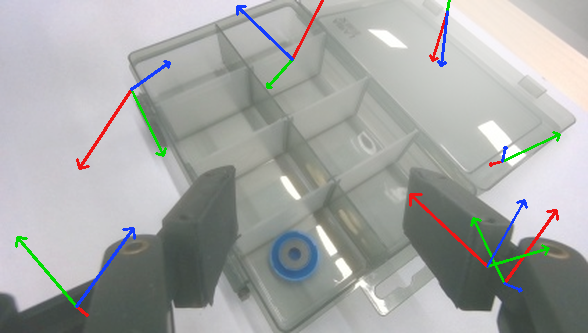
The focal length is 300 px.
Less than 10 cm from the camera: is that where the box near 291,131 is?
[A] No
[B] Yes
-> A
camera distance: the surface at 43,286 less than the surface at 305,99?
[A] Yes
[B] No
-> A
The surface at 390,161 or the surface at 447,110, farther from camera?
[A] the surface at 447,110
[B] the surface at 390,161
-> A
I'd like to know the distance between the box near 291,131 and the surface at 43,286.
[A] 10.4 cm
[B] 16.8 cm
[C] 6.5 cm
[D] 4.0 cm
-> B
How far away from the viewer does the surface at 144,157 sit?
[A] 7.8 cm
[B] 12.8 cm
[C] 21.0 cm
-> C
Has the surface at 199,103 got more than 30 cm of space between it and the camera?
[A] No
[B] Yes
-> A
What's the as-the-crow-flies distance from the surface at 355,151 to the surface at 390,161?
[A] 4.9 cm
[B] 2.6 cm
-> B
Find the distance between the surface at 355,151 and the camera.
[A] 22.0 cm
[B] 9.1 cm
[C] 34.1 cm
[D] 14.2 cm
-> A
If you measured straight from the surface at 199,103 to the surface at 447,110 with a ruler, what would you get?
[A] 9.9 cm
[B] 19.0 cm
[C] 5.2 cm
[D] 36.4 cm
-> B
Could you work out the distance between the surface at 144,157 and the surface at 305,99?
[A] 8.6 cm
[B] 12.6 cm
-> B
